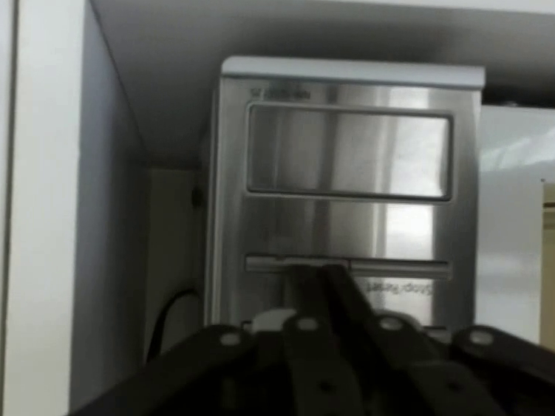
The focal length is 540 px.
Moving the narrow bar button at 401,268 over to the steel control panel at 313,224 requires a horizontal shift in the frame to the left.
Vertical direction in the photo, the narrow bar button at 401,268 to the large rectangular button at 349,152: up.
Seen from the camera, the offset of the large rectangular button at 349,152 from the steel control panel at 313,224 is 1.2 cm to the right, 2.3 cm up and 0.0 cm back.
